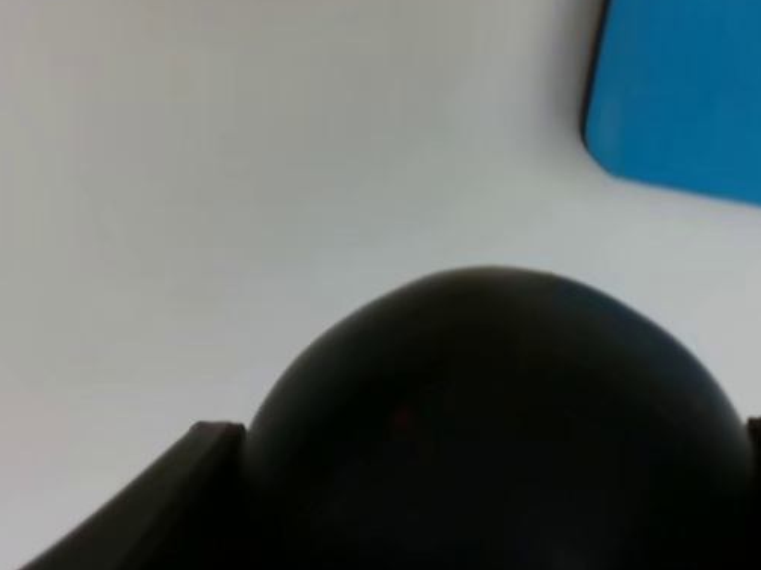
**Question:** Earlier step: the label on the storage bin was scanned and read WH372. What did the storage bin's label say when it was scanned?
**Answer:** The storage bin's label read WH372.

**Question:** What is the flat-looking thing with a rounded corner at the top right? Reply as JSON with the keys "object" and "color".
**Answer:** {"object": "unidentified flat-looking item, only partly in view", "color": "blue"}

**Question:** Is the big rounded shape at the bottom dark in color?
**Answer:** Yes, it looks almost black.

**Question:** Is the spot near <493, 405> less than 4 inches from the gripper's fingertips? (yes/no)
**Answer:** yes

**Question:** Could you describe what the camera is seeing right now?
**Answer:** The view looks onto a plain, pale surface. A large, dark rounded shape fills much of the lower part of the picture, with dark gripper parts beside it at the bottom edges. A blue item with a rounded corner is partly visible at the top right.

